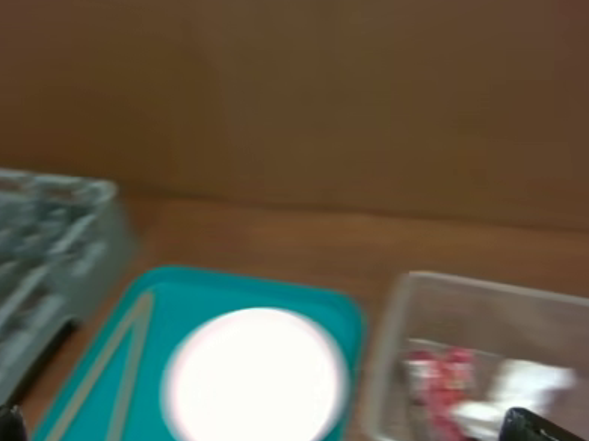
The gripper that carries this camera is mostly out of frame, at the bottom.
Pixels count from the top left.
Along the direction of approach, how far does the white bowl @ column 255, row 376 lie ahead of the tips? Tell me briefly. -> 35.5 centimeters from the fingertips.
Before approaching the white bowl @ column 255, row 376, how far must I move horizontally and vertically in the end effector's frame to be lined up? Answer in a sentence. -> Move 0.7 centimeters left and 27.0 centimeters down.
